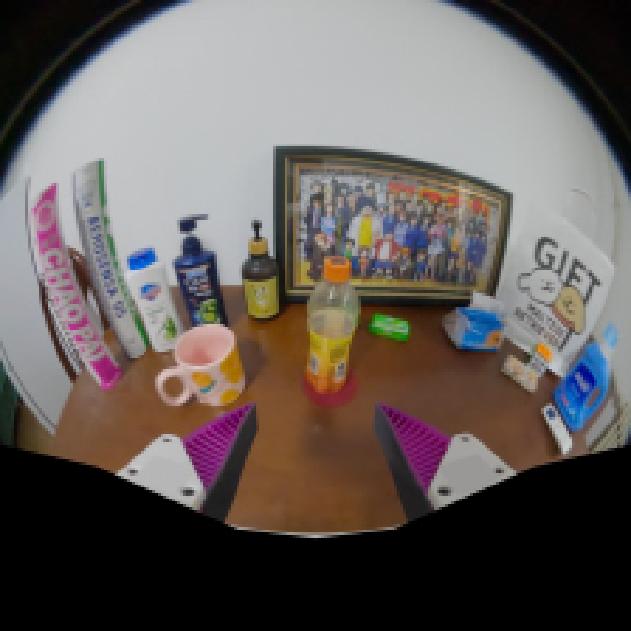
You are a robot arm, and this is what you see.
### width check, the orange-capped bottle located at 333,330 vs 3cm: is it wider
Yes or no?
Yes

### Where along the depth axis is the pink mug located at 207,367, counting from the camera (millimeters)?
The depth is 291mm.

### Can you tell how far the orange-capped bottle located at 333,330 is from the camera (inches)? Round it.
11in from the camera.

